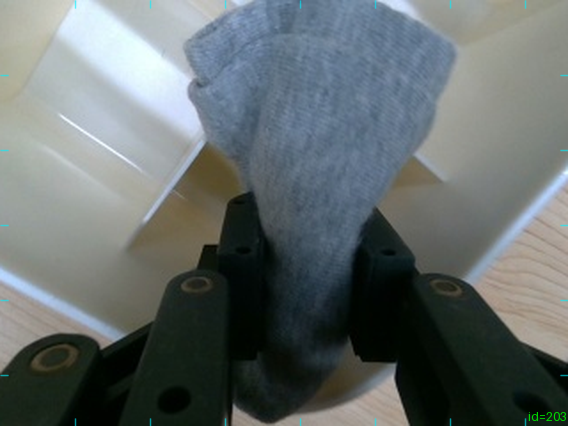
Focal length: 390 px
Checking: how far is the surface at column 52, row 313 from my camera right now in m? Depth: 0.152 m.
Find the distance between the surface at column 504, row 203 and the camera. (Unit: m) Approximately 0.084 m.
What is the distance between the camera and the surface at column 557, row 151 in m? 0.080 m.
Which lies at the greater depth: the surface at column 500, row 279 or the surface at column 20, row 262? I think the surface at column 500, row 279.
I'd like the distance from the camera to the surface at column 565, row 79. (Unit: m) The surface at column 565, row 79 sits about 0.091 m away.
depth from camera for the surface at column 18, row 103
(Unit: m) Roughly 0.123 m from the viewpoint.
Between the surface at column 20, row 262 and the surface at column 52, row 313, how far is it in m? About 0.098 m.
